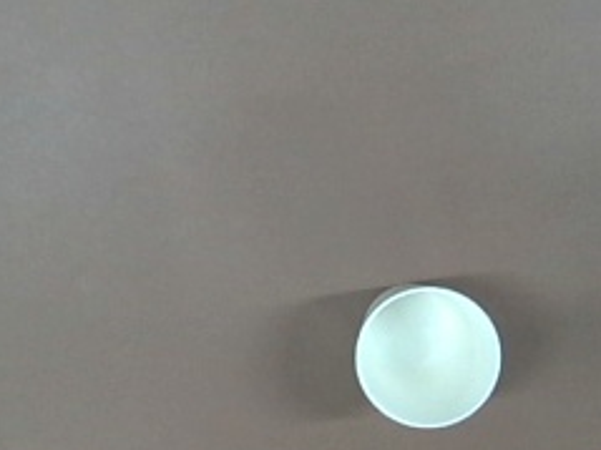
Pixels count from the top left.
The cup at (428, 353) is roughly 8 centimeters across.
